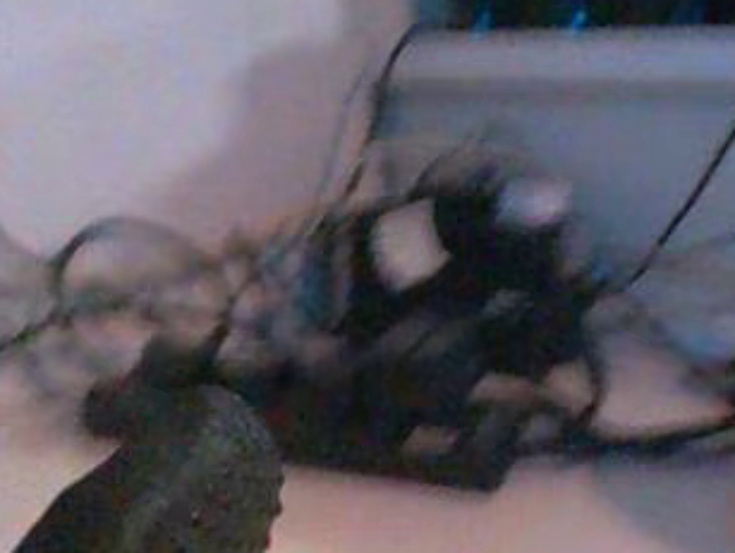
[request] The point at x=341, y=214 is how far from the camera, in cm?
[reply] 71.0 cm
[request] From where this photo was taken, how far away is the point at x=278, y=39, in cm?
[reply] 74.7 cm
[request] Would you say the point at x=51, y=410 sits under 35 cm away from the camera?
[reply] No
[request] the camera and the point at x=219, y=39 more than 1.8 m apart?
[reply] No
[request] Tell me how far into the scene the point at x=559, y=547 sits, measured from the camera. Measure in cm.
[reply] 42.0 cm
